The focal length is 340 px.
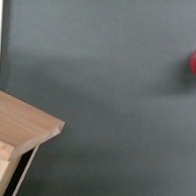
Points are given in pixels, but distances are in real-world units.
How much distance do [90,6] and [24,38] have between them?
129 millimetres

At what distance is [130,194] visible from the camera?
621 mm

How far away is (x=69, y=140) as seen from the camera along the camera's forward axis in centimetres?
62.9

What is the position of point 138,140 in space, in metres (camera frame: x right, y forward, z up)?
(0.072, 0.605, -0.077)

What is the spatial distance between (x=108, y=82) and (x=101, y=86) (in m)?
0.015

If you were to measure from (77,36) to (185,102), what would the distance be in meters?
0.220

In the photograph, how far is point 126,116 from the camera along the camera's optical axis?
23.75 inches

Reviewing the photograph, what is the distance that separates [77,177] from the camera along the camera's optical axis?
2.085 feet

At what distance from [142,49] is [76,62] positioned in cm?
11.7

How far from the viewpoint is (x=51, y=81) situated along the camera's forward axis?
24.44 inches

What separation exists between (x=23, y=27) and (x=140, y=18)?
0.204m

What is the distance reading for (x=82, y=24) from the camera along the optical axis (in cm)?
59.7

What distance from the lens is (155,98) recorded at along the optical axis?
589mm

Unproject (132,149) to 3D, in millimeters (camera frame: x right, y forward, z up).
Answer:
(62, 609, -93)

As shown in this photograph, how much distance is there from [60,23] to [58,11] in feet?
0.069

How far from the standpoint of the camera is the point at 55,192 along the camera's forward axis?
2.124 feet

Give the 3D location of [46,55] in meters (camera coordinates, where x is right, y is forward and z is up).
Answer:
(-0.085, 0.616, 0.075)

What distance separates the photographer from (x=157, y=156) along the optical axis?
1.974 feet
